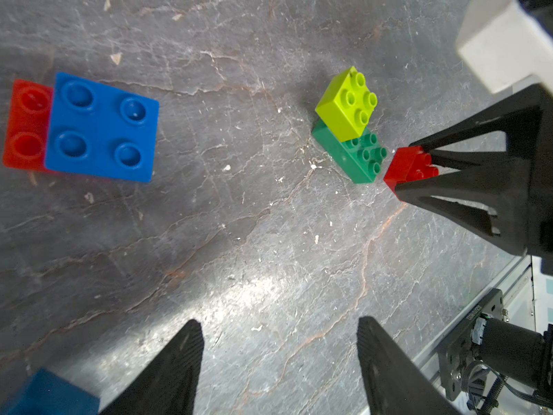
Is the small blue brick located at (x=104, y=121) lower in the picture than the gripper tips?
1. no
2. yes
1. no
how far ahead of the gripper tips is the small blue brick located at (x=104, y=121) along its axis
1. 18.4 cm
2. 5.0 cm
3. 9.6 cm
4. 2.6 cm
4. 2.6 cm
